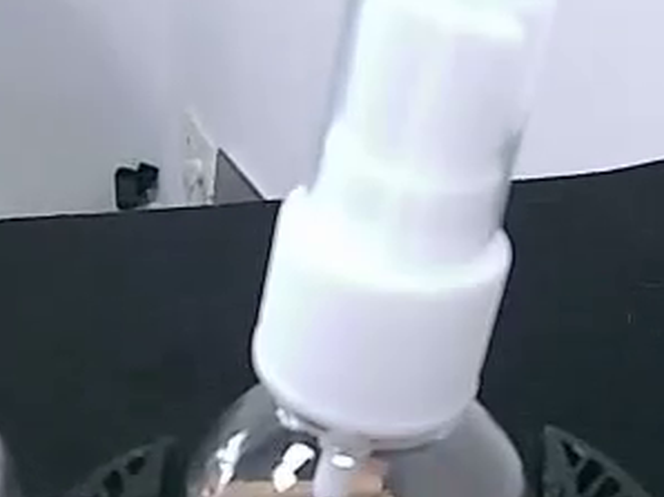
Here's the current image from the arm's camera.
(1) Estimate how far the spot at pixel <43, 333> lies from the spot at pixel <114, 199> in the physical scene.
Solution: Roughly 1.510 m.
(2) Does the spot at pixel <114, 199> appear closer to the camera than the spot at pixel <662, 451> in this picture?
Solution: no
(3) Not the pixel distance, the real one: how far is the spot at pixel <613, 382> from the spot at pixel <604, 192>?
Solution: ~0.126 m
